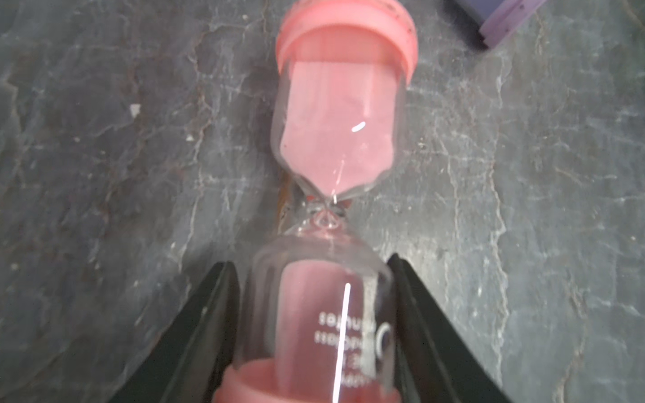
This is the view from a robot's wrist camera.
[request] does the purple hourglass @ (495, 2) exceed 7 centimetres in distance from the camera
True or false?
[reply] True.
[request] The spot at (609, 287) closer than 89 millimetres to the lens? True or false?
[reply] False.
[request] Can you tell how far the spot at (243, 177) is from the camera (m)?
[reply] 0.12 metres from the camera.
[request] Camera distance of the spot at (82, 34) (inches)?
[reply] About 5 inches.
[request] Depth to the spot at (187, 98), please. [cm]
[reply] Estimated at 12 centimetres.
